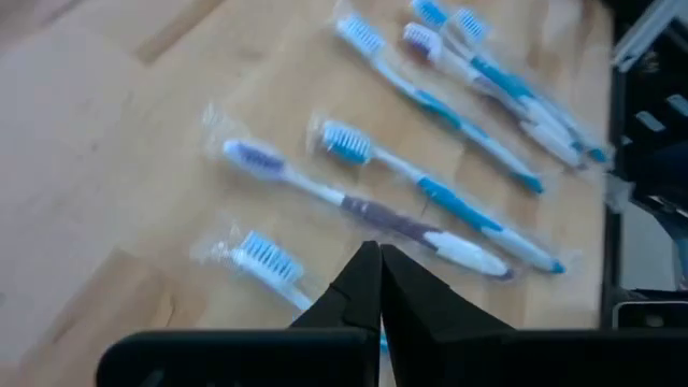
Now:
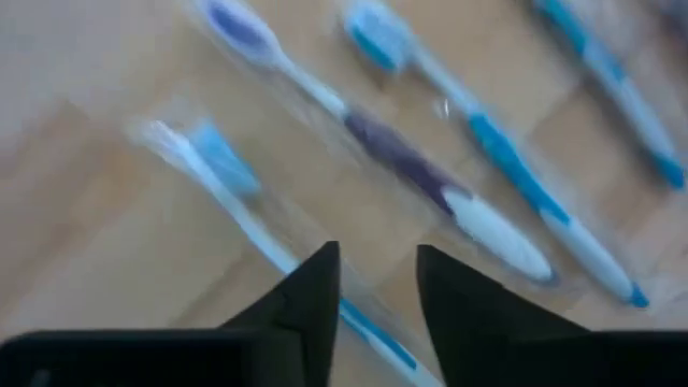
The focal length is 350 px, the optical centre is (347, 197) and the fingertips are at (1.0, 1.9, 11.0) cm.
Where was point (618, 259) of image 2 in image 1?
[538, 245]
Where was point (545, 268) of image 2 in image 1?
[502, 266]
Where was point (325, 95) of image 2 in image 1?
[327, 192]
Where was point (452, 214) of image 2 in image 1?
[434, 248]
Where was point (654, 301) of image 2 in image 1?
[566, 265]
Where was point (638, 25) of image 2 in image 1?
[478, 105]
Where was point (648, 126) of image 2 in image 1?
[510, 160]
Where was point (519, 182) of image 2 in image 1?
[464, 214]
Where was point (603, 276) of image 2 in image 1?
[532, 259]
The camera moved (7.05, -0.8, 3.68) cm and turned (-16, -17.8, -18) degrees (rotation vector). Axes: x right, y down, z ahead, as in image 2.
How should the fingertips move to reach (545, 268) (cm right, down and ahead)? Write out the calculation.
Same point in image 1: (502, 266)
Lens distortion: small
With the camera's turn undone = (502, 266) rotated by (16, 17.8, 18) degrees = (626, 243)
Shift in x = 626 − 545 = 81 px
Pixels from centre = 626 − 347 = 279 px
Depth = (focal length × move right − pixels from centre × move ahead) / shift = (350 × 7.05 − 279 × 3.68) / 81 = (2467.5 − 1026.72) / 81 = 1440.78 / 81 = 17.8 cm
Right of the camera = (x − centre x) × depth / focal length = (545 − 347) × 17.8 / 350 = 10.1 cm
Down from the camera = (y − centre y) × depth / focal length = (268 − 197) × 17.8 / 350 = 3.6 cm
Offset = (right, down, depth) − fingertips = (10.1, 3.6, 17.8) − (1.0, 1.9, 11.0) = (9.1, 1.7, 6.8) cm
Would closing now pinch that exact spot? no
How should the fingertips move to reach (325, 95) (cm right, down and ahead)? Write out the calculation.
Same point in image 1: (327, 192)
Lens distortion: small
With the camera's turn undone = (327, 192) rotated by (16, 17.8, 18) degrees = (457, 102)
Shift in x = 457 − 325 = 132 px
Pixels from centre = 457 − 347 = 110 px
Depth = (focal length × move right − pixels from centre × move ahead) / shift = (350 × 7.05 − 110 × 3.68) / 132 = (2467.5 − 404.8) / 132 = 2062.7 / 132 = 15.6 cm
Right of the camera = (x − centre x) × depth / focal length = (325 − 347) × 15.6 / 350 = -1.0 cm
Down from the camera = (y − centre y) × depth / focal length = (95 − 197) × 15.6 / 350 = -4.5 cm
Offset = (right, down, depth) − fingertips = (-1.0, -4.5, 15.6) − (1.0, 1.9, 11.0) = (-2.0, -6.4, 4.6) cm
Would closing now pinch that exact spot? no
